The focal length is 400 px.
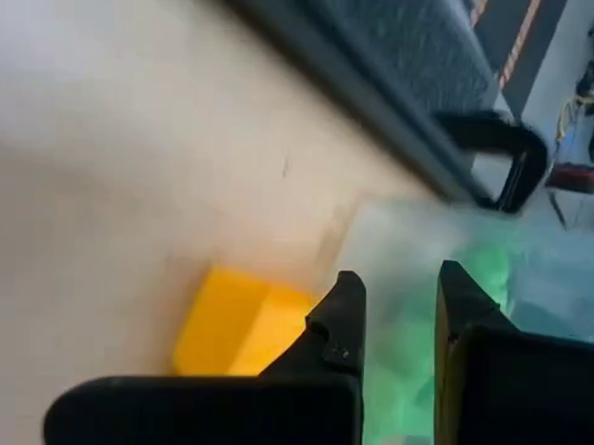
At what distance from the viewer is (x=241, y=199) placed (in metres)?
0.144

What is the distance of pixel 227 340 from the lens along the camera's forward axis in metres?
0.129

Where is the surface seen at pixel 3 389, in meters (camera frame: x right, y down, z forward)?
(-0.077, 0.044, 0.107)

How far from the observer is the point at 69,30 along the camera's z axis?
94 millimetres

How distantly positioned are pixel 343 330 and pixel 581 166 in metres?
3.907

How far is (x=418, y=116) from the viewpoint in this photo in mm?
181

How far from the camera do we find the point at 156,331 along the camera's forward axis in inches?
5.32

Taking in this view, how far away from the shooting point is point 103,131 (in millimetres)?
106

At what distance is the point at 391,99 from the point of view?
0.164 m

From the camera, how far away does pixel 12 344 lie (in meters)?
0.106

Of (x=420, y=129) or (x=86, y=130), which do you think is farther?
(x=420, y=129)

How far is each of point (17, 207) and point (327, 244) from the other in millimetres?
121

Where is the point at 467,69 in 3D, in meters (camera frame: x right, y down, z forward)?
(0.325, -0.292, 0.749)

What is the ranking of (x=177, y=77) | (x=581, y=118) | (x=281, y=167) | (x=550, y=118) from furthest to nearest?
1. (x=581, y=118)
2. (x=550, y=118)
3. (x=281, y=167)
4. (x=177, y=77)

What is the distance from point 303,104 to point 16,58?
0.089 m

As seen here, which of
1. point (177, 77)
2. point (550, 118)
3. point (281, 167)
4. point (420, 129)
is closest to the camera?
point (177, 77)

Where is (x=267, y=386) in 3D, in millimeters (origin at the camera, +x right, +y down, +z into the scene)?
(-3, 16, 39)

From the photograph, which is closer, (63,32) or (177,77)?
(63,32)

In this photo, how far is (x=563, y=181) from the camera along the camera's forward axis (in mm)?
3039

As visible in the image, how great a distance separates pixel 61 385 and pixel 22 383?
0.010 meters

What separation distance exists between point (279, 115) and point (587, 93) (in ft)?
13.071

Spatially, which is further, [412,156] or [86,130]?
[412,156]

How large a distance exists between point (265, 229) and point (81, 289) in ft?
0.217
